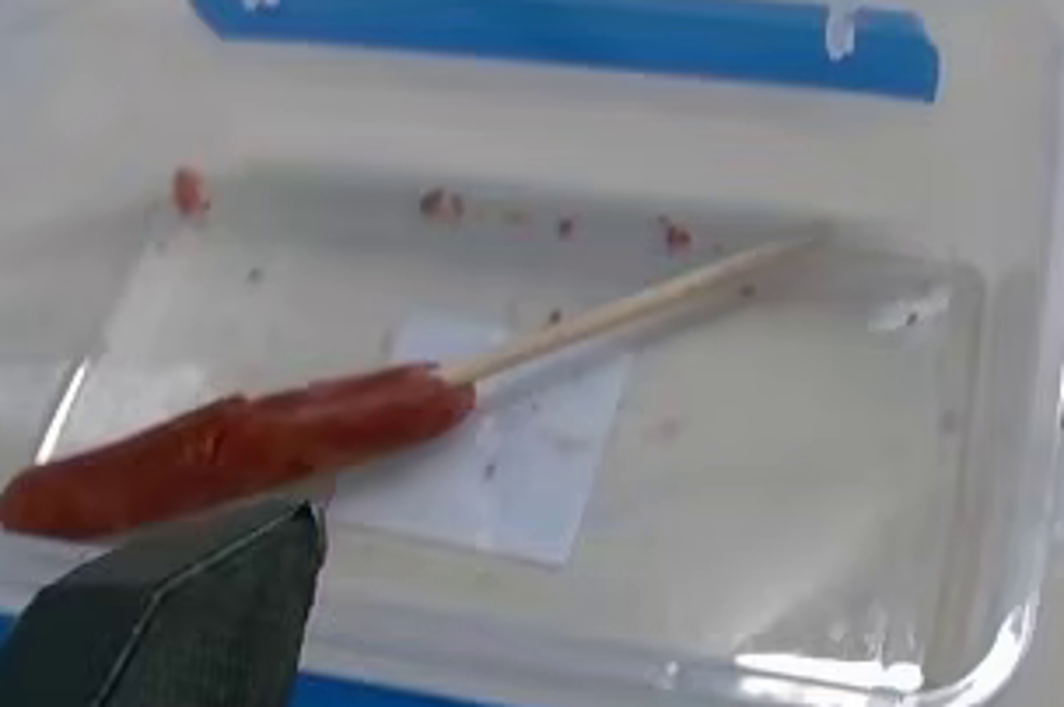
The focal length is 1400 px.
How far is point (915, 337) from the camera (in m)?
0.279
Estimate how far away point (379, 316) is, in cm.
29.9
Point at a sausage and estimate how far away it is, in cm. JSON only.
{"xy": [246, 446], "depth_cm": 27.2}
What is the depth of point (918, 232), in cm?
29.3
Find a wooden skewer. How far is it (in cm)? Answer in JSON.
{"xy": [719, 274], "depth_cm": 29.1}
